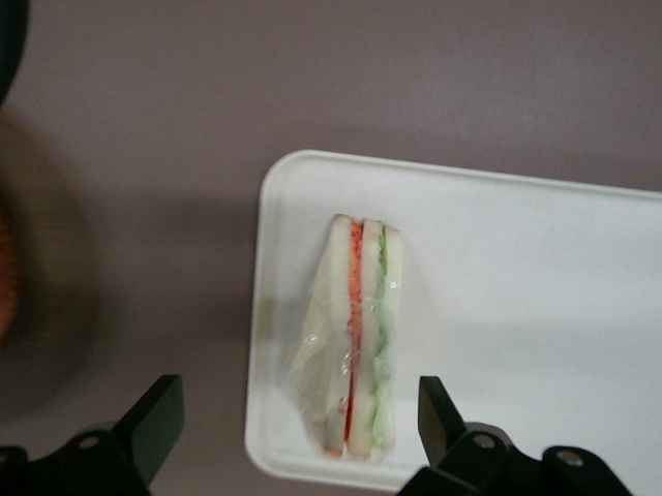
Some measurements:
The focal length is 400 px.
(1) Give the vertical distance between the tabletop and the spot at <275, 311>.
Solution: Measured up from the tabletop, the spot at <275, 311> is at 0.000 metres.
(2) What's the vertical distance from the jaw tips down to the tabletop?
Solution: To bring its tips level with the tabletop, the hand must descend 0.145 metres.
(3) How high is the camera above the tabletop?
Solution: The camera is 0.292 metres above the tabletop.
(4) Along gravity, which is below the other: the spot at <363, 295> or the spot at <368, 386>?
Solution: The one that's lower is the spot at <363, 295>.
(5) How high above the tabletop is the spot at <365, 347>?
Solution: The spot at <365, 347> is 0.067 metres above the tabletop.
